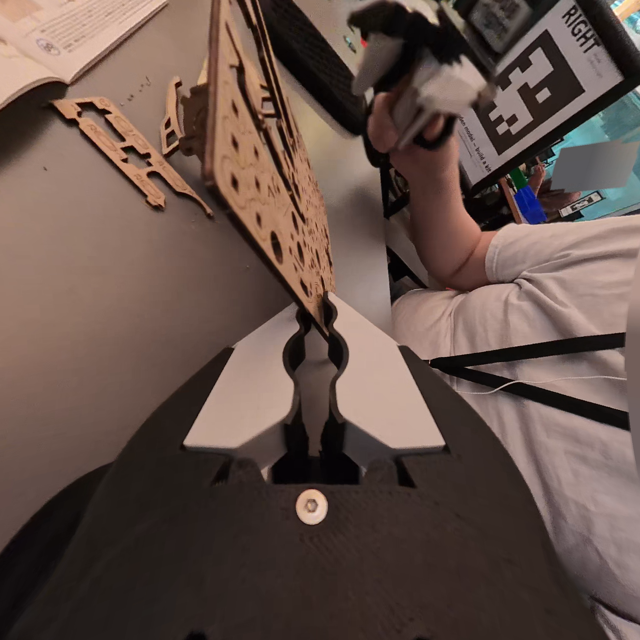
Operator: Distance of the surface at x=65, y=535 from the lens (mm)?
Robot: 85 mm
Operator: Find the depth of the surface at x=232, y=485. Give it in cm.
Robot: 5.5 cm
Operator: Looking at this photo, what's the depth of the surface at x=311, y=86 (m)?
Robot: 0.329 m
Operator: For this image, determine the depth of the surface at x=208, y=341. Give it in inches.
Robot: 5.9 in
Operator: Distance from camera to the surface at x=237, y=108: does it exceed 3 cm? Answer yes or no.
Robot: yes
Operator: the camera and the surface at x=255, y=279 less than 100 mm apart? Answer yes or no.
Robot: no
